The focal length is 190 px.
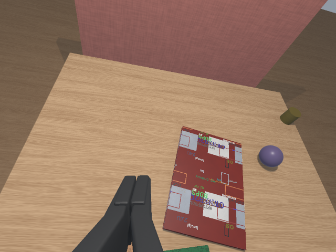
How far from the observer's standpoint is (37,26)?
176.5 cm

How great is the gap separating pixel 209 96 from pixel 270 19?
1.112 feet

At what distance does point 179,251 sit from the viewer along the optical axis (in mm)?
326

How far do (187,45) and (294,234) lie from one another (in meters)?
0.66

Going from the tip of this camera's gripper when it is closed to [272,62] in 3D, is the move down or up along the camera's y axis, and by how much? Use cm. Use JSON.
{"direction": "up", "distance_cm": 30.0}

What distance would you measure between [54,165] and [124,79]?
305 millimetres

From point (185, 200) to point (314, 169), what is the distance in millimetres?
410

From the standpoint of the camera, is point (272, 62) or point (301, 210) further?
point (272, 62)

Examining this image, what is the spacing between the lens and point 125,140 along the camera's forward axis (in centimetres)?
45.9

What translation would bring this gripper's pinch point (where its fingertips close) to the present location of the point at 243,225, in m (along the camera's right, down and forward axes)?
(0.175, 0.171, 0.293)

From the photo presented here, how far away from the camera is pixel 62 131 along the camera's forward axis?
0.43m

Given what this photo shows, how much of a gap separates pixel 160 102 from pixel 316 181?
1.595 ft

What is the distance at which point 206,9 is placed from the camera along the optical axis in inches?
24.22

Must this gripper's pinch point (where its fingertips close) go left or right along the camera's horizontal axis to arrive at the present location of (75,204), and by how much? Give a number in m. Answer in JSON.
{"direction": "left", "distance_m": 0.159}

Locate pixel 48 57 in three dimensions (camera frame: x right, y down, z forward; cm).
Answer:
(-100.2, -57.2, 158.3)

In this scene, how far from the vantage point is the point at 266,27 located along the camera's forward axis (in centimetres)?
66.4

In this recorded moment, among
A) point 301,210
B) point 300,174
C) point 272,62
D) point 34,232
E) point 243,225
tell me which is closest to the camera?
point 34,232

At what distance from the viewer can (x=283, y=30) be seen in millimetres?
672

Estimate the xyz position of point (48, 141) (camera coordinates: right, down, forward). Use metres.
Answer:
(-0.262, 0.033, 0.415)

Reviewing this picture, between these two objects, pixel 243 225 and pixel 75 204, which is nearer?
pixel 75 204

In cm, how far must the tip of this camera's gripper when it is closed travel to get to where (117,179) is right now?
32.1

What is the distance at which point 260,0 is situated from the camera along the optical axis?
1.947ft

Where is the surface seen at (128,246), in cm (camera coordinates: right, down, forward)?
(-6.5, 20.0, 31.5)

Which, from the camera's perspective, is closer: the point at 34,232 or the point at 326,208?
the point at 34,232

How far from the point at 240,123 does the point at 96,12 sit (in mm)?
586

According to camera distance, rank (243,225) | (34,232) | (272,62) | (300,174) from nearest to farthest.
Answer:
(34,232), (243,225), (300,174), (272,62)

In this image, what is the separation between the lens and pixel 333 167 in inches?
64.02
